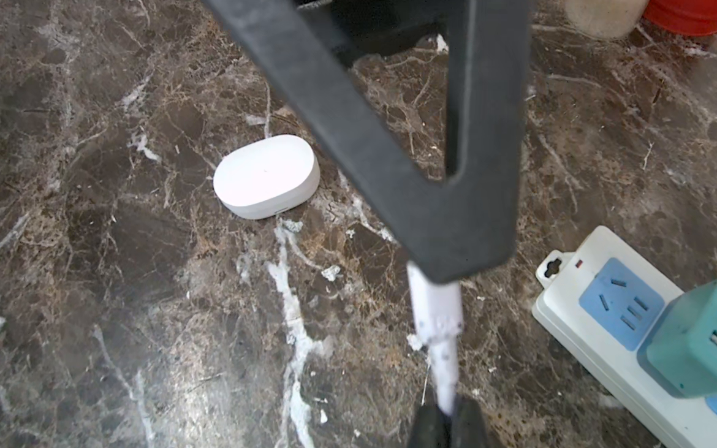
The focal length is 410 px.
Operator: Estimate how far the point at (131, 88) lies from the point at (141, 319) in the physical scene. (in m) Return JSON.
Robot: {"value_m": 0.168}
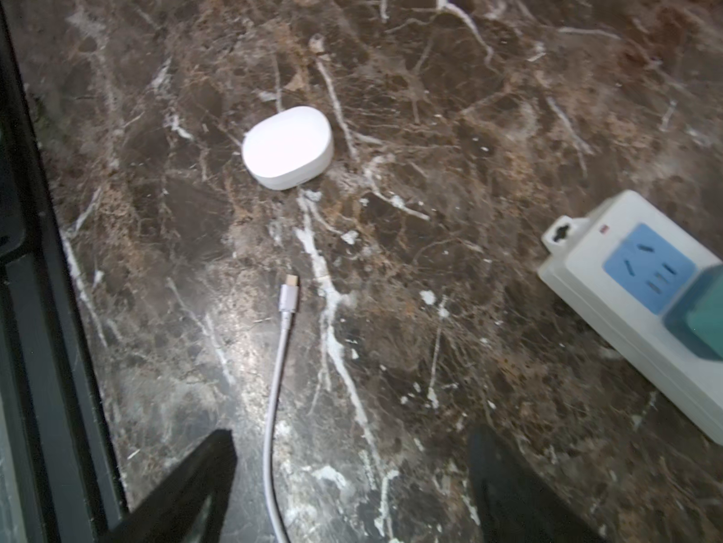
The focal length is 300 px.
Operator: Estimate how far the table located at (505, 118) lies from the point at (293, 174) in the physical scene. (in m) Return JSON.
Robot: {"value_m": 0.154}
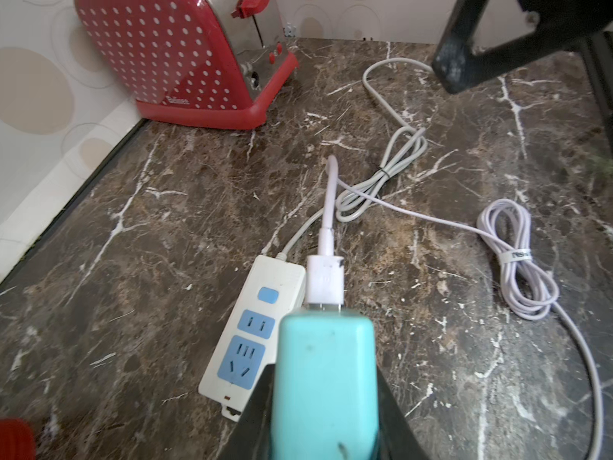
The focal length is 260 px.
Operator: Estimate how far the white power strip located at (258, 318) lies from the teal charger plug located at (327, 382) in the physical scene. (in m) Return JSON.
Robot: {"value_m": 0.197}
